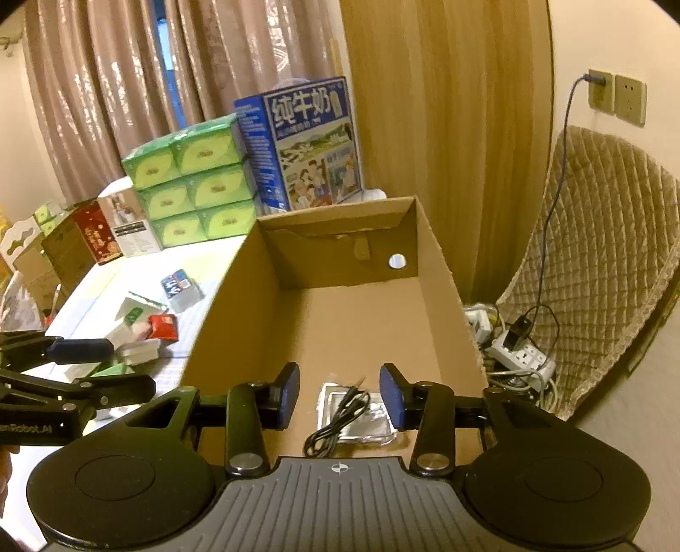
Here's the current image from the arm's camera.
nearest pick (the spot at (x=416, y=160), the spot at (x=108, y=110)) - the spot at (x=416, y=160)
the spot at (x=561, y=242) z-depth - 573 millimeters
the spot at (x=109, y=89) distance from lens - 1047 millimeters
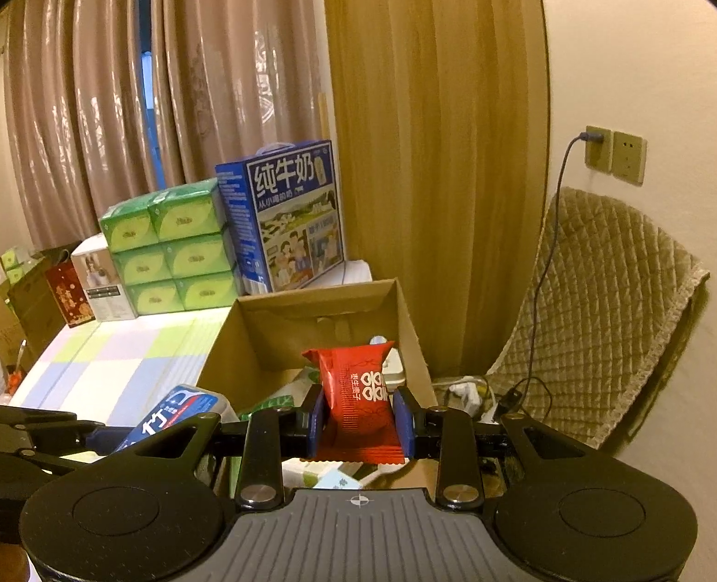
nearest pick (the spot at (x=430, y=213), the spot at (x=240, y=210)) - the spot at (x=240, y=210)
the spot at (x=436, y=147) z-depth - 670 millimeters
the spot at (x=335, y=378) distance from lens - 131 millimeters
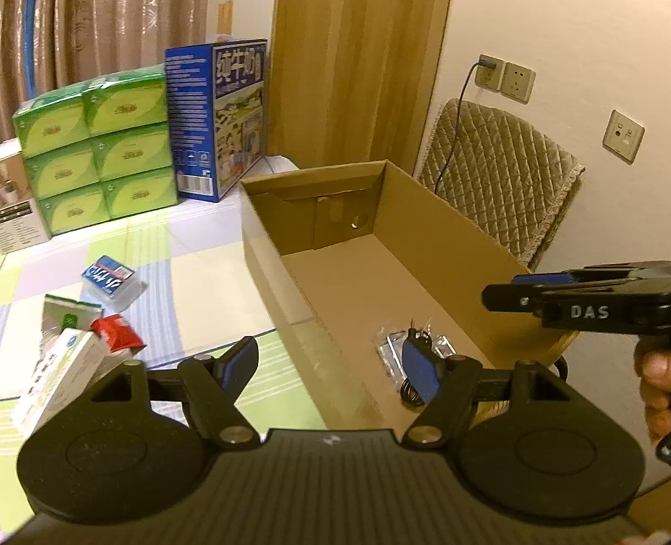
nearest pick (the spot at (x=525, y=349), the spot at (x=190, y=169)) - the spot at (x=525, y=349)
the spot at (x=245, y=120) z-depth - 546 millimeters
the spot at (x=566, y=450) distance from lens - 45 millimeters
